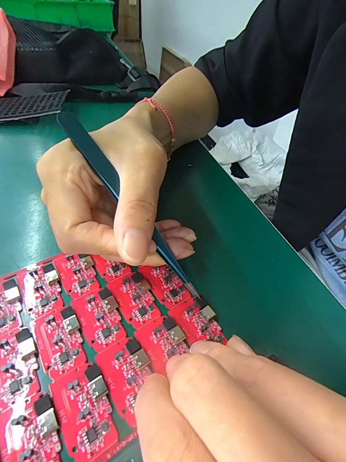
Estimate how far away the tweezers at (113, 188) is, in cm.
13.8
